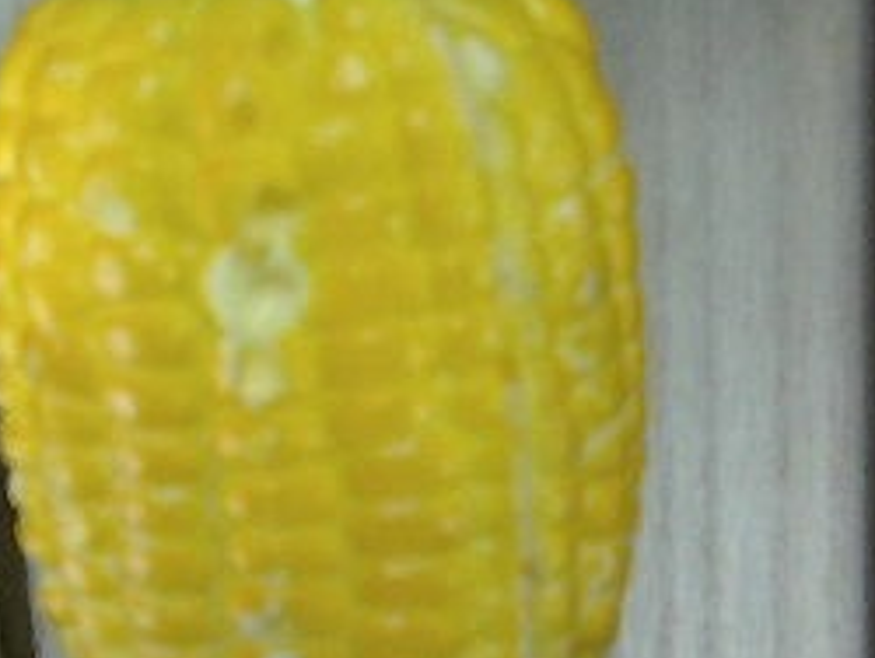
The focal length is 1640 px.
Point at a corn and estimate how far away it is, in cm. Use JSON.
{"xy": [309, 267], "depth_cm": 10.8}
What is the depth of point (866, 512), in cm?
22.8
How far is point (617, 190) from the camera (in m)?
0.12
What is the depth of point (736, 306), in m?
0.22
